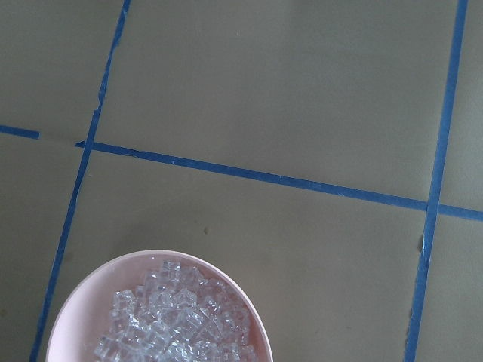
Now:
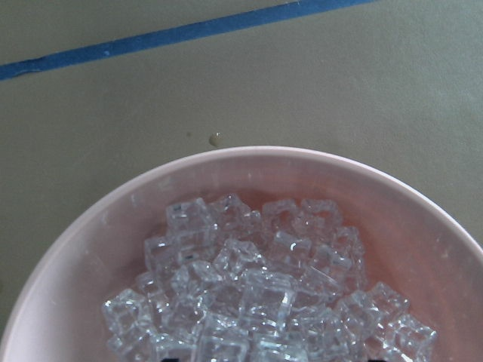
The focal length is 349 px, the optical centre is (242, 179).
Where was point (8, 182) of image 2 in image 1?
[98, 207]
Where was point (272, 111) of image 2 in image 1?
[242, 228]
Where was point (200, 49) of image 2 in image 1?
[219, 180]
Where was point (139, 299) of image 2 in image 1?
[132, 297]
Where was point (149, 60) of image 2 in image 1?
[192, 175]
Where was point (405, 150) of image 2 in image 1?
[305, 281]
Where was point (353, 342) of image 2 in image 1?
out of view
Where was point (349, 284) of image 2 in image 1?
[232, 338]
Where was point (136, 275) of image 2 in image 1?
[136, 285]
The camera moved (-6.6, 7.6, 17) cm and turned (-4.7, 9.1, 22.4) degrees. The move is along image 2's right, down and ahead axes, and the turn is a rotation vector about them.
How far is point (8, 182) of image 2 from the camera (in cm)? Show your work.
Same point in image 1: (98, 207)
Lens distortion: small
Corrected for the turn = (98, 207) rotated by (4.7, -9.1, -22.4) degrees = (50, 248)
Shift in y = 248 - 182 = 66 px
Pixels from centre = 248 - 179 = 69 px
Depth = (focal length * move down - pixels from centre * move ahead) / shift = (349 * 7.6 - 69 * 17) / 66 = (2652.4 - 1173) / 66 = 1479.4 / 66 = 22.4 cm
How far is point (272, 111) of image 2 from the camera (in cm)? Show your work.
Same point in image 1: (242, 228)
Lens distortion: small
Corrected for the turn = (242, 228) rotated by (4.7, -9.1, -22.4) degrees = (201, 207)
Shift in y = 207 - 111 = 96 px
Pixels from centre = 207 - 179 = 28 px
Depth = (focal length * move down - pixels from centre * move ahead) / shift = (349 * 7.6 - 28 * 17) / 96 = (2652.4 - 476) / 96 = 2176.4 / 96 = 22.7 cm
